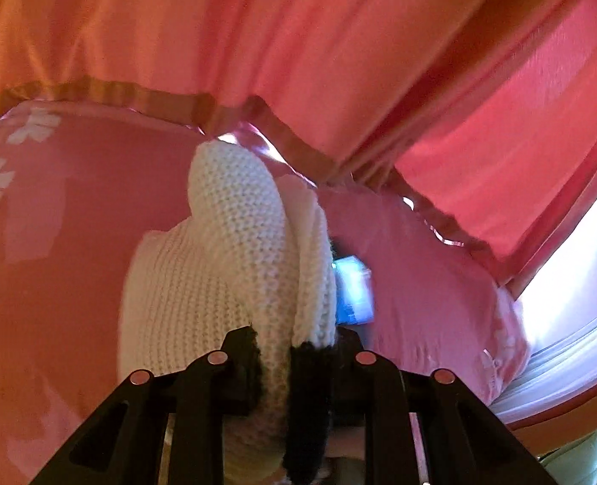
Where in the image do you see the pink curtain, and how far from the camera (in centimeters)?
(335, 49), 31.5 centimeters

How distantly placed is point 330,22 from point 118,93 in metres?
0.358

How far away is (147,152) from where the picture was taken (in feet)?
1.128

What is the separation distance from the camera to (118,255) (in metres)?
0.245

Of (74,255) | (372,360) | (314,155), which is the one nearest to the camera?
(372,360)

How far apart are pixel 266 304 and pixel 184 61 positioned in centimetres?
39.7

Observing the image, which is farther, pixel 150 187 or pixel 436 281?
pixel 436 281

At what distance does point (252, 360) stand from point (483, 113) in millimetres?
626

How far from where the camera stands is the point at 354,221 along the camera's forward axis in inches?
19.00

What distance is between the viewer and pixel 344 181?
53.8cm

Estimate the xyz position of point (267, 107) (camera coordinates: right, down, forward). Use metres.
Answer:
(-0.055, -0.244, 0.426)

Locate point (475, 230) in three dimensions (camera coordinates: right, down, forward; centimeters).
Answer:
(52.0, -3.6, 64.3)

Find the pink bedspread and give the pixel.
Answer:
[59, 228]

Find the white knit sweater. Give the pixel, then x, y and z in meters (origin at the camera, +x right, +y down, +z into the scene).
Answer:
[233,262], at (-0.028, 0.008, 0.109)

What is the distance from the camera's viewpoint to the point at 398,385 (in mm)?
63

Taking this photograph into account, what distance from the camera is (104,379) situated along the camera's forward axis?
171 mm

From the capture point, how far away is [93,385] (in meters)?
0.161

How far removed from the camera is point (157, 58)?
0.280 m

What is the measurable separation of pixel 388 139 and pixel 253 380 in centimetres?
49.6

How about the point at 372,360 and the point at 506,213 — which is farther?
the point at 506,213
